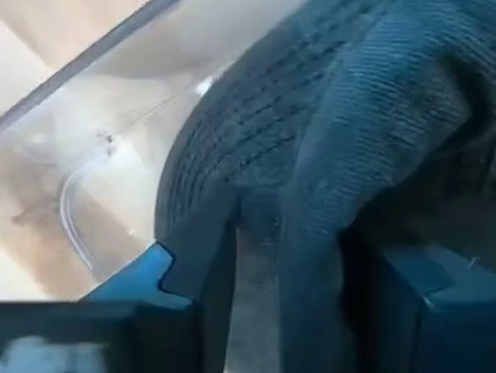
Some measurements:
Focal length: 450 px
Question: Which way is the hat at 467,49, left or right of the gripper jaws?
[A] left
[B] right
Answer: B

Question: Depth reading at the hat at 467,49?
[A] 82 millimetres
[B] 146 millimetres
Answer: A

